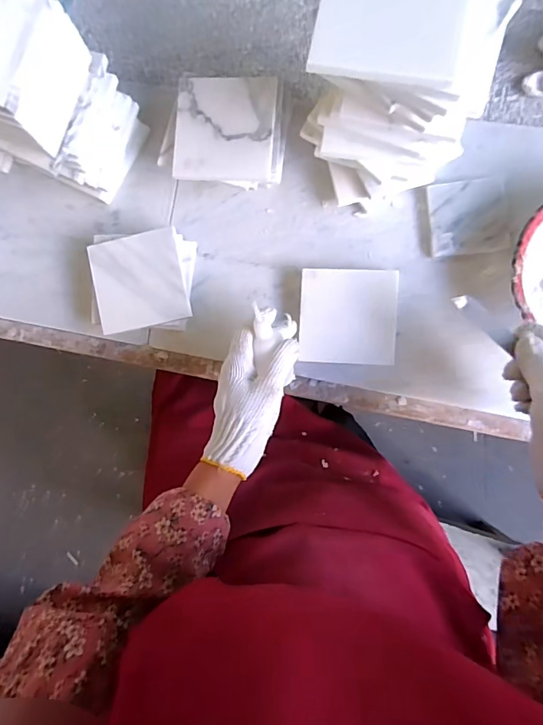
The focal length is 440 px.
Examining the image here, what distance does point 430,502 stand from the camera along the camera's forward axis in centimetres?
132.6

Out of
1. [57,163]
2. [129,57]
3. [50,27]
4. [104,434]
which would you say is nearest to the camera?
[50,27]

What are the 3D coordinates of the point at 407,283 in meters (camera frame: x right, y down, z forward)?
(0.146, -0.086, 0.496)

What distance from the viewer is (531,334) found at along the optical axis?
396mm

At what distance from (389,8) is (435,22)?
0.032 m

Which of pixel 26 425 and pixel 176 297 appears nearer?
pixel 176 297

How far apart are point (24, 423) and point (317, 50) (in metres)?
1.588

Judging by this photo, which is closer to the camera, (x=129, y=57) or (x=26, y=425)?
(x=129, y=57)

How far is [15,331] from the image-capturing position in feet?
1.741

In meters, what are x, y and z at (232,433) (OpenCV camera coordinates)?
(-0.036, 0.062, 0.378)

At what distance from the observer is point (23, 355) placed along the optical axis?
1461mm

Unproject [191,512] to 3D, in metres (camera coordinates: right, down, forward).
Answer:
(-0.070, 0.128, 0.364)

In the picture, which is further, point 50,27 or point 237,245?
point 237,245

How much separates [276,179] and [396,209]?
136mm

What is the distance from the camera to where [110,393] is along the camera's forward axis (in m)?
1.338

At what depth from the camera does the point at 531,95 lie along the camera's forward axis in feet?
1.646

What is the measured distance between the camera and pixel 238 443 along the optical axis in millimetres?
375

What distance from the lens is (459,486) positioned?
128.3 centimetres

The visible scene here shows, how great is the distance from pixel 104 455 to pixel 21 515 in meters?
0.405

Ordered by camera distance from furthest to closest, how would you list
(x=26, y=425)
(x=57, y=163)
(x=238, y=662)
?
1. (x=26, y=425)
2. (x=57, y=163)
3. (x=238, y=662)

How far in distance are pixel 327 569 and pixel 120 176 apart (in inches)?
18.57

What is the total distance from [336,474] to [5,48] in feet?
1.771

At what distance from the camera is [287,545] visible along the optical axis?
40.3 cm
